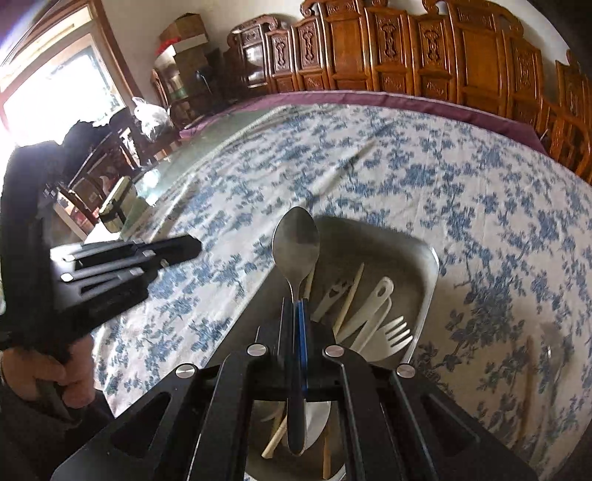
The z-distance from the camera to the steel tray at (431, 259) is 15.1 cm.
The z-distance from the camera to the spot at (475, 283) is 17.2 cm.
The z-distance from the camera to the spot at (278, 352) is 8.3 cm.
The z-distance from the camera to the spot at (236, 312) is 22.6 cm.
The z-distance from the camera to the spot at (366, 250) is 20.3 cm.
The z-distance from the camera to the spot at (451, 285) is 18.0 cm.
